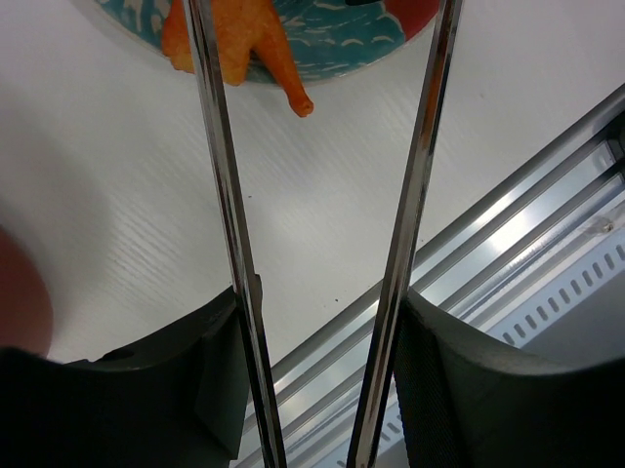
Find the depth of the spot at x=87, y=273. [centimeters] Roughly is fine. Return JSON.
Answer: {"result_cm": 23}
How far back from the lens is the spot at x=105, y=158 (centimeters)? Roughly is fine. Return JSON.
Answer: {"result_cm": 21}
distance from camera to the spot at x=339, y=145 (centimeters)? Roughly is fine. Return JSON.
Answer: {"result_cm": 23}
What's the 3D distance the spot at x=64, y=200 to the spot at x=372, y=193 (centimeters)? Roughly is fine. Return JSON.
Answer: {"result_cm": 18}
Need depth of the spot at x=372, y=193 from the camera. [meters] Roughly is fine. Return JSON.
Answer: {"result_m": 0.24}
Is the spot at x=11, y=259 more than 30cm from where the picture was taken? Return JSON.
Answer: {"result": false}
